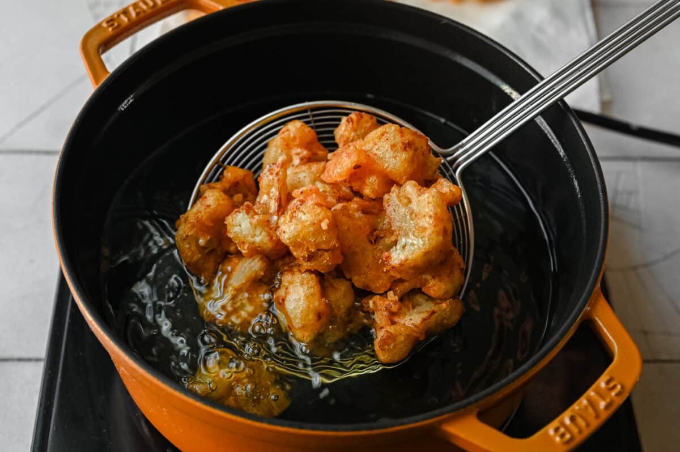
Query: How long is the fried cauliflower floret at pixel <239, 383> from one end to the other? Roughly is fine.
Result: 41 millimeters
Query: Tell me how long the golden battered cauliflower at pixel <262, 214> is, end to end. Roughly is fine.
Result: 45 millimeters
